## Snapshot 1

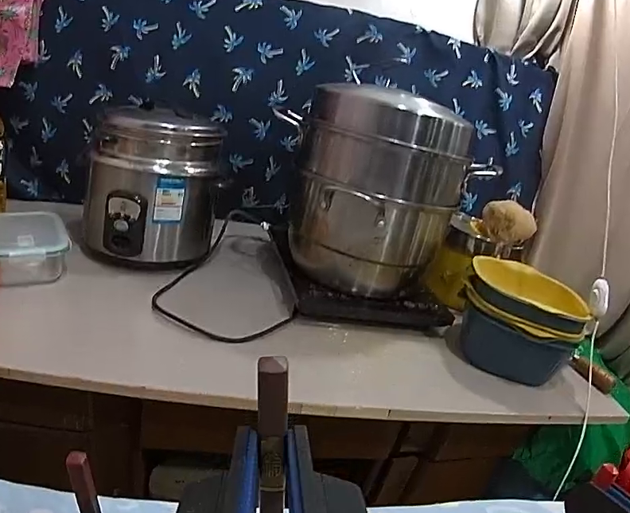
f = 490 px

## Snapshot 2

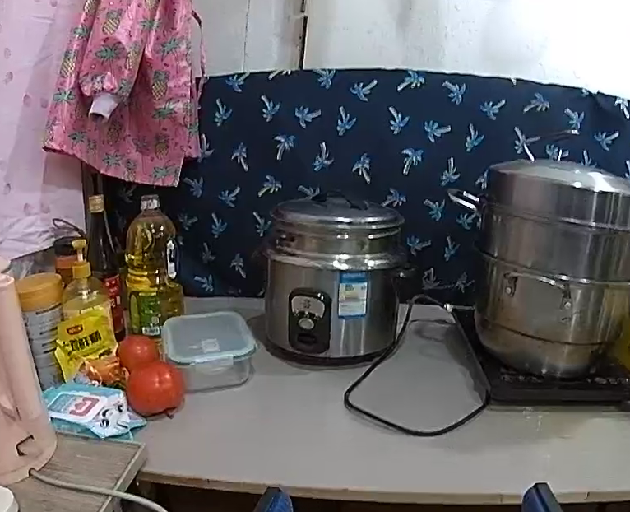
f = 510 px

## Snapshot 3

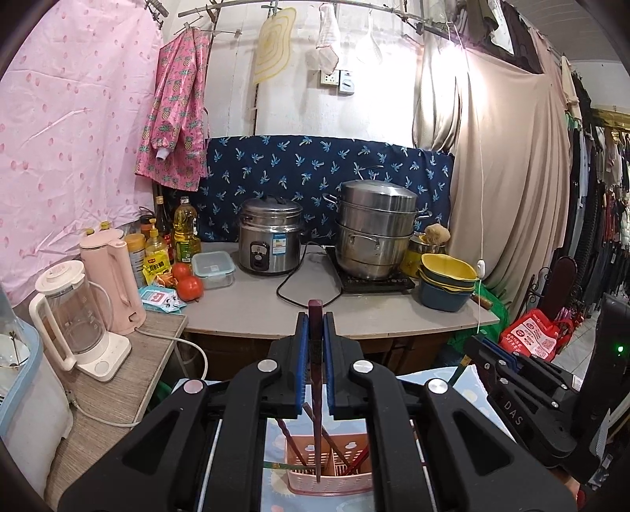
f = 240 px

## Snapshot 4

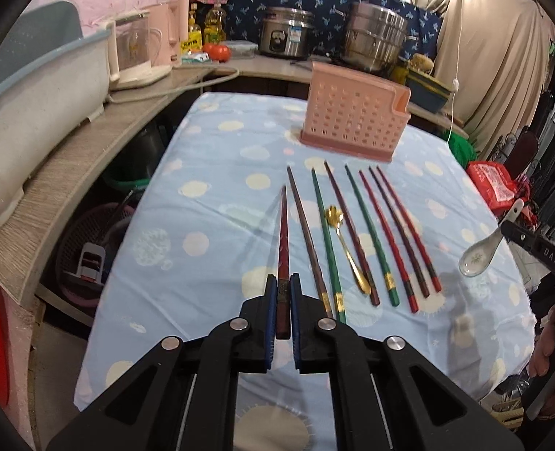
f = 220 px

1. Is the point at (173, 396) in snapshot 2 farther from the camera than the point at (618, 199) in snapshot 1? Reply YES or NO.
NO.
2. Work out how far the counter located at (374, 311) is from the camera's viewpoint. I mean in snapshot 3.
74.3 cm.
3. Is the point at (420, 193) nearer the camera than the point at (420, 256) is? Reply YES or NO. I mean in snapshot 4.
NO.
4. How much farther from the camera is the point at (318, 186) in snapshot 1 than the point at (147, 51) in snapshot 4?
36.5 cm.
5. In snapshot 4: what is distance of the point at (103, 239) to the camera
45.8 cm.
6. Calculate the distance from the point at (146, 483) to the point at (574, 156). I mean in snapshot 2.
103.7 cm.
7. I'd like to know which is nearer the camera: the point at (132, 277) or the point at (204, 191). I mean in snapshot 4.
The point at (132, 277).
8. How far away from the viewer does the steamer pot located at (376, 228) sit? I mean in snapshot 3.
75.5 cm.
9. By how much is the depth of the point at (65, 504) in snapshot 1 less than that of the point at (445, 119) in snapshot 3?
55.3 cm.
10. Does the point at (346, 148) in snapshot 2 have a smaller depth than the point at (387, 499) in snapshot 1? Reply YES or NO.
NO.
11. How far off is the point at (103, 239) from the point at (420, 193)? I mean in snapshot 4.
73.2 cm.
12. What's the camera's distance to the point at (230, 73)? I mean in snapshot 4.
61.2 cm.
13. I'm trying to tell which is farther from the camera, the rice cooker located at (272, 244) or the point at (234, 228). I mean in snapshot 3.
The point at (234, 228).
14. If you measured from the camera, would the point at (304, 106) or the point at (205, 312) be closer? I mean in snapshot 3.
The point at (205, 312).
